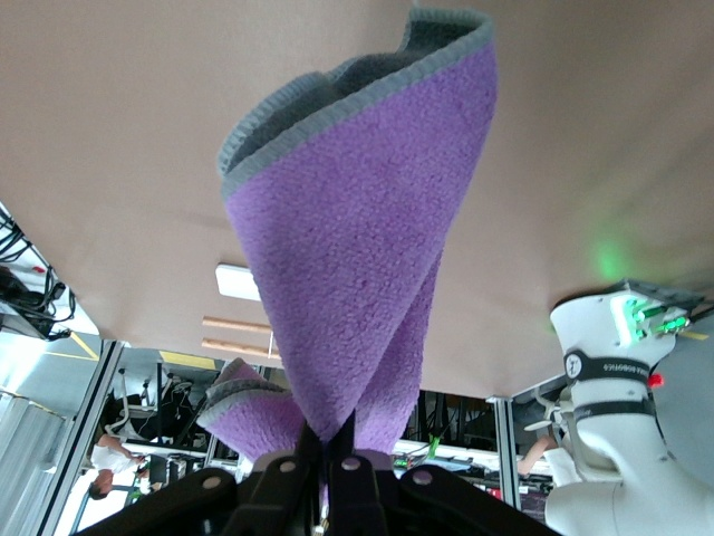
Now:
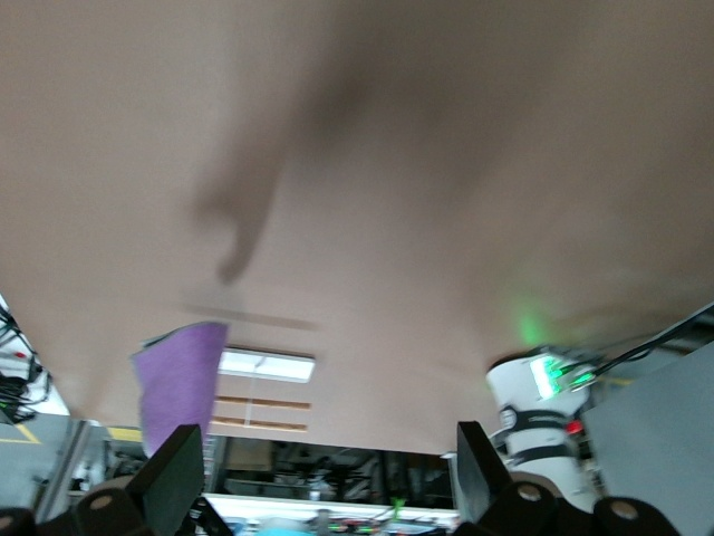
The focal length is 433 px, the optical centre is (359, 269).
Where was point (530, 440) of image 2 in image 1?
[601, 392]
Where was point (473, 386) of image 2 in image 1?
[532, 326]
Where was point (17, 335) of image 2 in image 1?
[28, 246]
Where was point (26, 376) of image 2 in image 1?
[44, 291]
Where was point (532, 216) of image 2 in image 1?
[650, 89]
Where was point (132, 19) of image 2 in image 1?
out of view
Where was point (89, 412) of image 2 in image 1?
[119, 333]
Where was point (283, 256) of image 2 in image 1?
hidden
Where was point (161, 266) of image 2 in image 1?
[162, 163]
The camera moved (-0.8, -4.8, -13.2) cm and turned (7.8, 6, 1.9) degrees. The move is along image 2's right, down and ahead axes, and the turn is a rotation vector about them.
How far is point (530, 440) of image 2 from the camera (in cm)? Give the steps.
In image 1: (601, 392)
Lens distortion: small
Corrected for the turn = (601, 392) rotated by (-7.8, -6, -1.9) degrees = (559, 443)
Shift in x = 559 - 530 = 29 px
Pixels from centre = 559 - 359 = 200 px
Depth = (focal length * move right - pixels from centre * move ahead) / shift = (433 * (-0.8) - 200 * (-13.2)) / 29 = (-346.4 - (-2640)) / 29 = 2293.6 / 29 = 79.1 cm
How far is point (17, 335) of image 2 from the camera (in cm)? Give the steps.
In image 1: (28, 246)
Lens distortion: small
Corrected for the turn = (28, 246) rotated by (-7.8, -6, -1.9) degrees = (-52, 319)
Shift in x = -52 - 17 = -69 px
Pixels from centre = -52 - 359 = -411 px
Depth = (focal length * move right - pixels from centre * move ahead) / shift = (433 * (-0.8) - (-411) * (-13.2)) / (-69) = (-346.4 - 5425.2) / (-69) = -5771.6 / (-69) = 83.6 cm
